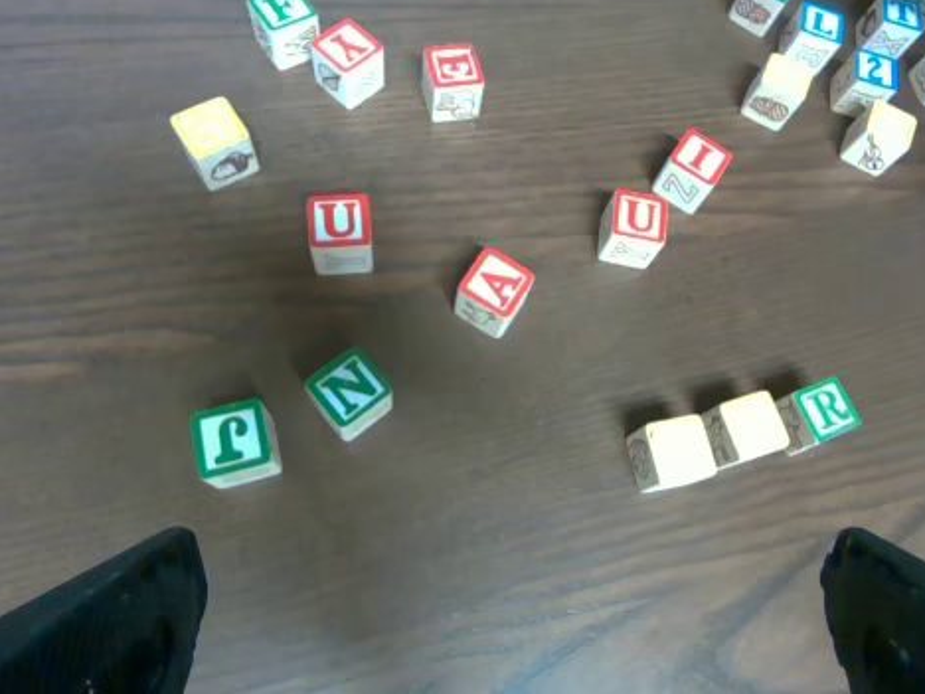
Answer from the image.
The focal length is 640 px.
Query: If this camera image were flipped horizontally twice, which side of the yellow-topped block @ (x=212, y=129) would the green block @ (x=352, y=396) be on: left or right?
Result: Right.
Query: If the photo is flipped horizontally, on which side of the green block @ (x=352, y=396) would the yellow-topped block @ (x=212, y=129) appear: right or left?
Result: Right.
